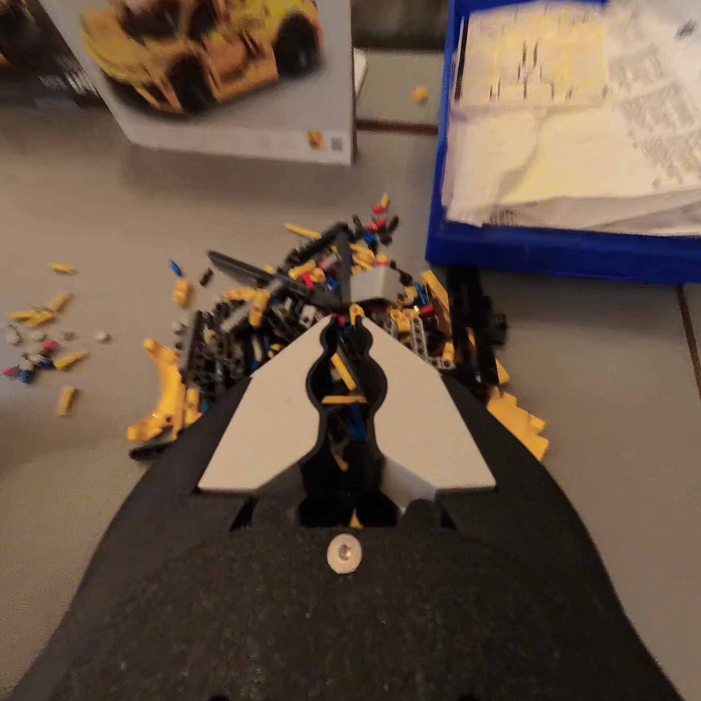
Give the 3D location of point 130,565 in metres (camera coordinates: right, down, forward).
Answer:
(-0.039, 0.038, 0.052)

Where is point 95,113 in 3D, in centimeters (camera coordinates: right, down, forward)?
(-32.7, -30.5, 37.8)

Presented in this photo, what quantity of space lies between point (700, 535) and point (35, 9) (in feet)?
2.35

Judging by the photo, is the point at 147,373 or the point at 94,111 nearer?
the point at 147,373

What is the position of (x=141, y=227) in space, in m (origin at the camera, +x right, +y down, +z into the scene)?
(-0.205, -0.120, 0.288)

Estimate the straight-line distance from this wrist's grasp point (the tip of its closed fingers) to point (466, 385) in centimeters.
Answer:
8.9

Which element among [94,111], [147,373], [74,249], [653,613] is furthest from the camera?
[94,111]

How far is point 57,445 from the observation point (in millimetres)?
204

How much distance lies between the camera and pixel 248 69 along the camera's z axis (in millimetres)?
261

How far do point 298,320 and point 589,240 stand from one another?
0.19 meters

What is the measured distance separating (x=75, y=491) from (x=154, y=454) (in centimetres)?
5.7

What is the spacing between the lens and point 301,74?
25.8 centimetres

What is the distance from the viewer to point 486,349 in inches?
7.56

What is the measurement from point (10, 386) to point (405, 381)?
307mm

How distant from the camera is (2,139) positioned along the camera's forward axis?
0.36 metres

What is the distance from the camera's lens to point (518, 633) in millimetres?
41

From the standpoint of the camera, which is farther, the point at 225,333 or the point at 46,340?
the point at 46,340

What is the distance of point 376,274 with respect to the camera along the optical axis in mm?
202

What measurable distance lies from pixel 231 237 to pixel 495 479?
0.942ft

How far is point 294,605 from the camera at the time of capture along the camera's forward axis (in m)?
0.04

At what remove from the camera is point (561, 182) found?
19.2cm

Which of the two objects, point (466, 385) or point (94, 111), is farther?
point (94, 111)

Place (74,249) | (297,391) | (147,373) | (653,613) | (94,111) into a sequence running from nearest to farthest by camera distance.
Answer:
1. (297,391)
2. (653,613)
3. (147,373)
4. (74,249)
5. (94,111)

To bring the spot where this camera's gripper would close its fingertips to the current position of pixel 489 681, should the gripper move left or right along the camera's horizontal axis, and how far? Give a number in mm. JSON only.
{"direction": "right", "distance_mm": 18}

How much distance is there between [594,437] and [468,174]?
19.2cm

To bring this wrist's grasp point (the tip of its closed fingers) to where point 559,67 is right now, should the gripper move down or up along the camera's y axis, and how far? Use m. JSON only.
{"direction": "up", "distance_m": 0.218}

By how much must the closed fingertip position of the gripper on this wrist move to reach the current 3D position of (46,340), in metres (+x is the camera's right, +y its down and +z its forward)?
(-0.248, 0.007, 0.088)
